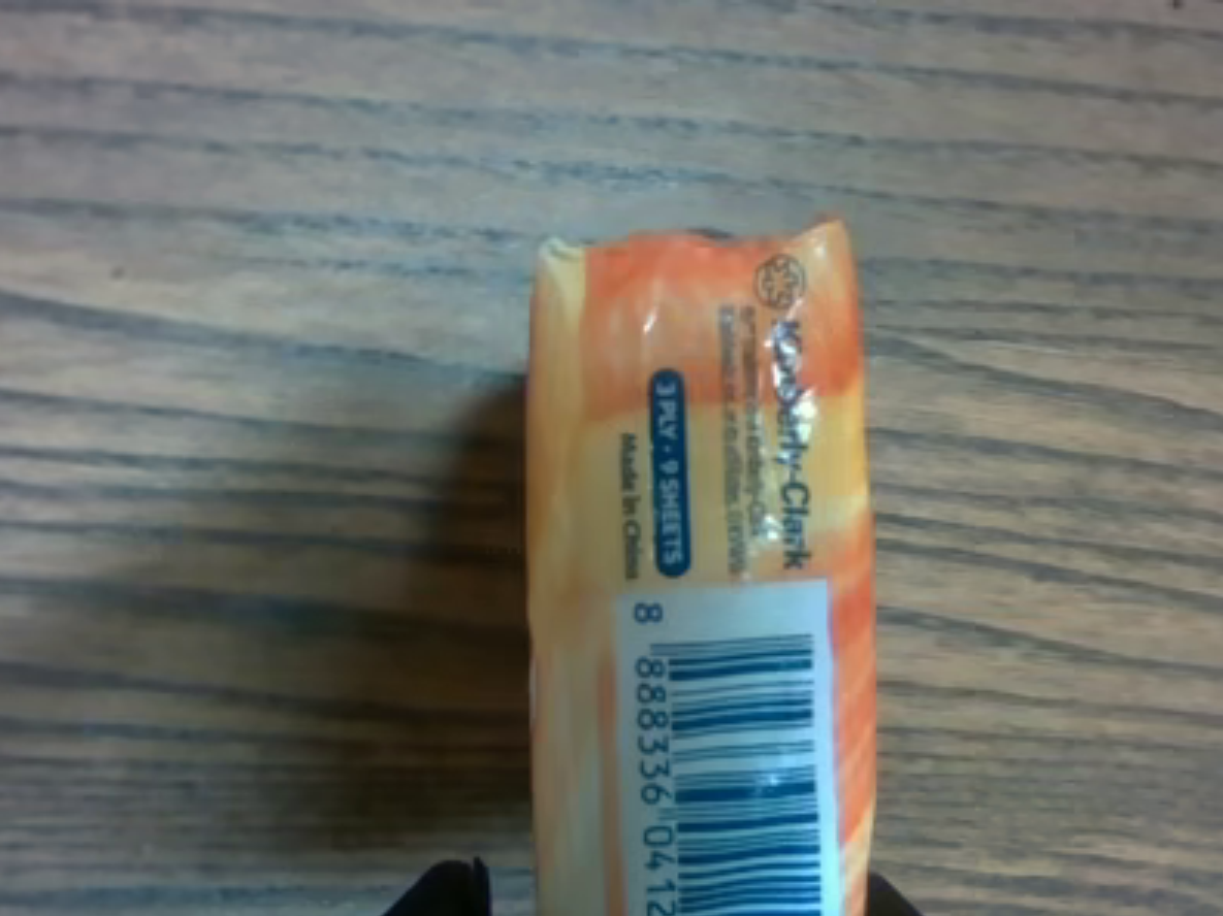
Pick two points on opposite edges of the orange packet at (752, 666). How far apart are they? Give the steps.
Actual size ≈ 2.5 cm
Edges: (534, 664), (874, 668)
Apparent size = sqrt((874 - 534)^2 + (668 - 664)^2) = 340 px
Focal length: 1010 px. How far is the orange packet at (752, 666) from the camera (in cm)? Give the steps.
Distance = focal length * actual size / apparent size = 1010 * 2.5 / 340 = 7.4 cm
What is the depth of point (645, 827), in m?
0.072
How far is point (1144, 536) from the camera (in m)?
0.141
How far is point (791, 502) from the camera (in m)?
0.073
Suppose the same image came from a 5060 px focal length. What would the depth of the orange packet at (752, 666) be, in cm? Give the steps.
Distance = focal length * actual size / apparent size = 5060 * 2.5 / 340 = 37.2 cm
